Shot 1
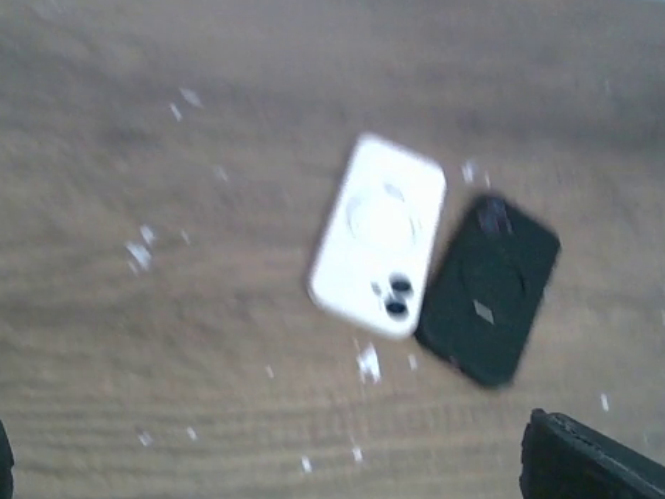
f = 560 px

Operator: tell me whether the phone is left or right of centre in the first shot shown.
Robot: Right.
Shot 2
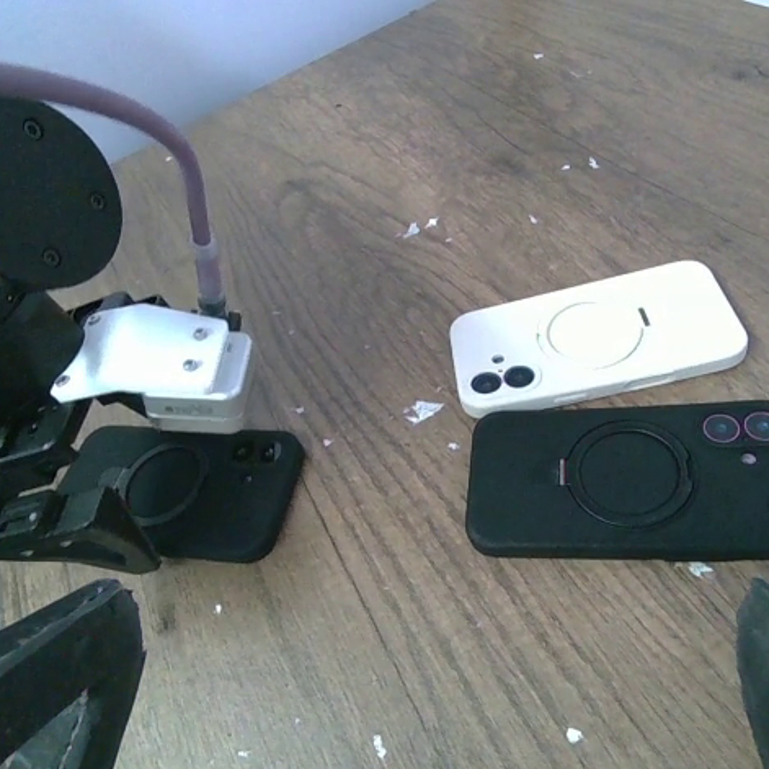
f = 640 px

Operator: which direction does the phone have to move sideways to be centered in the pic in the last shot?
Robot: Left.
